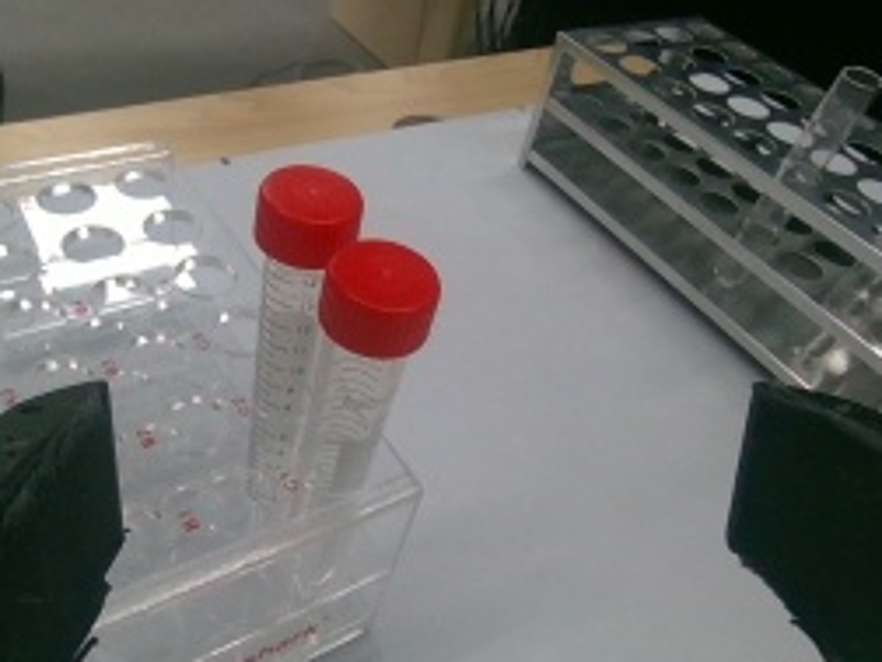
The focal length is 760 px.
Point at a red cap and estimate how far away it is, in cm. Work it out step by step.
Position in the image: (379, 292)
Edge pixels: (364, 355), (392, 243)
Size in pixels = √((392 - 364)² + (355 - 243)²) = 115 px
Physical size ≈ 2.1 cm
Depth = focal length × physical size / size in pixels = 760 × 2.1 / 115 = 13.9 cm
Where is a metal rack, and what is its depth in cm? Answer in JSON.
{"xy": [673, 110], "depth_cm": 32.9}
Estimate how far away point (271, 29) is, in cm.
210.4
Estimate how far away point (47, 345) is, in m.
0.190
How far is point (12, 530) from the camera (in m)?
0.069
